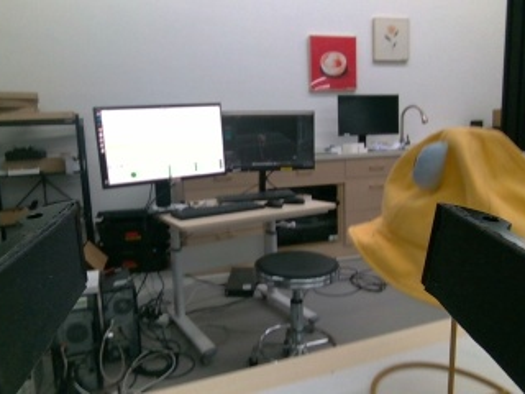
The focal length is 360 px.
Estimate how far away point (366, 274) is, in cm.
252.5
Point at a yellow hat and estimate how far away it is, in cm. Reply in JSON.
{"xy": [493, 183], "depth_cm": 29.6}
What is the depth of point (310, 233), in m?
2.85
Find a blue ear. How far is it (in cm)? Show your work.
Position in the image: (429, 164)
Opposite edges: (424, 187), (435, 142)
Span in pixels = sqrt((435 - 424)^2 + (187 - 142)^2) = 46 px
Real span: about 4.0 cm
Distance from the camera = focal length * real span / span in pixels = 360 * 4.0 / 46 = 31.3 cm
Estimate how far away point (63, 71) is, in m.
2.81
